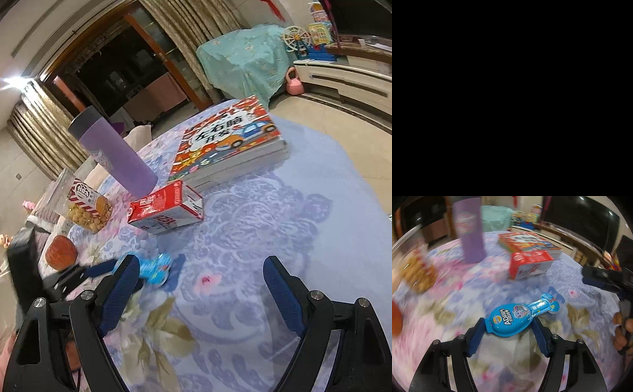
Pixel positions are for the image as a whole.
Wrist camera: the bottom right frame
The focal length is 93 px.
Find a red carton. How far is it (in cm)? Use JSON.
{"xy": [530, 264], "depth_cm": 14.4}
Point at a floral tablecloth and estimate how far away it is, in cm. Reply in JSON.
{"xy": [452, 301], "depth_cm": 14.1}
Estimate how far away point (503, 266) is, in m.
0.198
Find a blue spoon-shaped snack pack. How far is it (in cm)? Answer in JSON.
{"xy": [512, 321], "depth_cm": 10.3}
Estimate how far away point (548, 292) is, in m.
0.156
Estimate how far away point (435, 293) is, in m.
0.150
